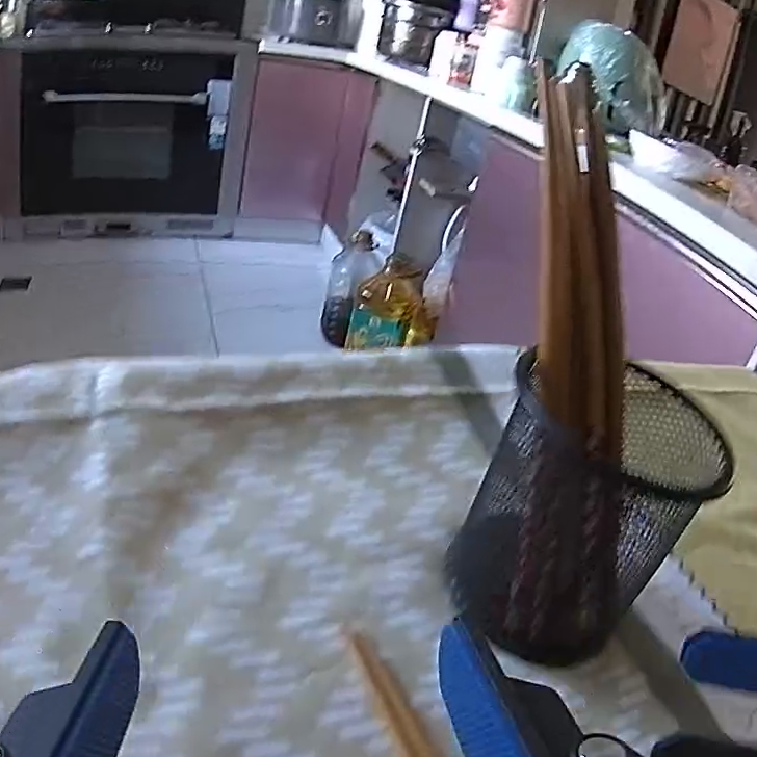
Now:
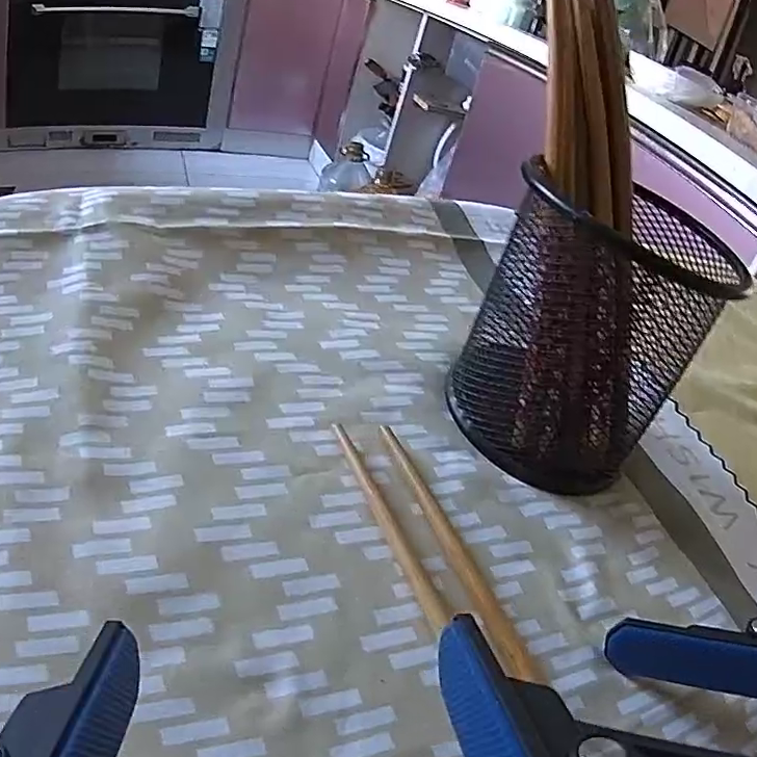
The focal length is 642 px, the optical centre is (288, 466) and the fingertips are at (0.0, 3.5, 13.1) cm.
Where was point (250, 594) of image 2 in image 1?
out of view
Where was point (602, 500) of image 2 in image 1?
[590, 667]
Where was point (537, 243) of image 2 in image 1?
[532, 433]
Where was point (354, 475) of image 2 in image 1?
[357, 671]
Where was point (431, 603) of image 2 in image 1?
out of view
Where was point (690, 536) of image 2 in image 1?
[674, 690]
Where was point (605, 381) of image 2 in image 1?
[593, 572]
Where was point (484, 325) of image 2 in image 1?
[486, 498]
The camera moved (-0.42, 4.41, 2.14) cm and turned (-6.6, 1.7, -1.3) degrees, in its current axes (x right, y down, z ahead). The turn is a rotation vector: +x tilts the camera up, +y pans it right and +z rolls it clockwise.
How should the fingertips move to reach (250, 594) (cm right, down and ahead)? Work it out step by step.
Same point in image 1: out of view, so can't triangulate
Depth ≈ 16.8 cm
Right of the camera = (x - centre x) * depth / focal length = (250 - 288) * 16.8 / 642 = -1.0 cm
Down from the camera = (y - centre y) * depth / focal length = (594 - 466) * 16.8 / 642 = 3.3 cm
Offset = (right, down, depth) - fingertips = (-1.0, 3.3, 16.8) - (0.0, 3.5, 13.1) = (-1.0, -0.2, 3.7) cm
Between the fingers? no
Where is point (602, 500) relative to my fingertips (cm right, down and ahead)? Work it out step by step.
Same point in image 1: (590, 667)
Lens distortion: too large to triangulate
Depth ≈ 22.0 cm
Right of the camera ≈ 11.8 cm
Down from the camera ≈ 1.3 cm
Offset = (right, down, depth) - fingertips = (11.8, 1.3, 22.0) - (0.0, 3.5, 13.1) = (11.8, -2.2, 8.9) cm
Between the fingers? no
